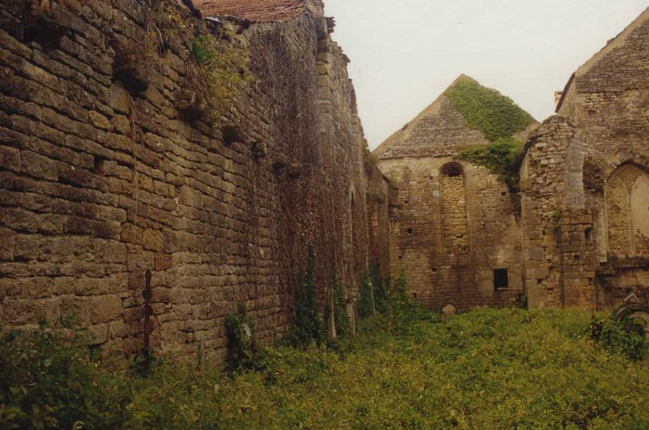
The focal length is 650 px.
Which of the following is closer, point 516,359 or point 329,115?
point 516,359

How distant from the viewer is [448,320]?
724 inches

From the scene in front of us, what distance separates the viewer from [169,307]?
665cm

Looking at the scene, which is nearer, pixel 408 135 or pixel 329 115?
pixel 329 115

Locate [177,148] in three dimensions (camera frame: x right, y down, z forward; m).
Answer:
(-1.57, -0.71, 7.00)

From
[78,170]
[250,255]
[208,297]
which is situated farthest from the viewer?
[250,255]

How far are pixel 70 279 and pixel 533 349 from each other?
8809 millimetres

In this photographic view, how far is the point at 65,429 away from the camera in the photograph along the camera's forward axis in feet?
11.4

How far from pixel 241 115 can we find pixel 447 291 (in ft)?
58.9

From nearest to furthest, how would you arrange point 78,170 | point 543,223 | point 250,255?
point 78,170 < point 250,255 < point 543,223

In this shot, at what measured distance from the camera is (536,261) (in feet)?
59.5

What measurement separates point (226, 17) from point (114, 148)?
3.91 m

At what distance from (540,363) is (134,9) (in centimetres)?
821

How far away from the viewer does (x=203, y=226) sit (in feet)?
24.7

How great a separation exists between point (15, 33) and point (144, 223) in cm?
222

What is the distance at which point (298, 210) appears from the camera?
456 inches

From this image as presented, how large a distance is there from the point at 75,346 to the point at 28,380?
806 mm

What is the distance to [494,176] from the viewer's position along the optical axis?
83.0 feet

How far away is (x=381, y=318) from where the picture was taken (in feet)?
60.5

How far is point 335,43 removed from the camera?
16.7 metres

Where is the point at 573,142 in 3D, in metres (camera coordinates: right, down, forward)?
(7.07, -2.05, 18.49)

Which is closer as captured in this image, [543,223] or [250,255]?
[250,255]

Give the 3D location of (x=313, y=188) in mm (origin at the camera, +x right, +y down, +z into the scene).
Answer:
(-214, -521, 12969)
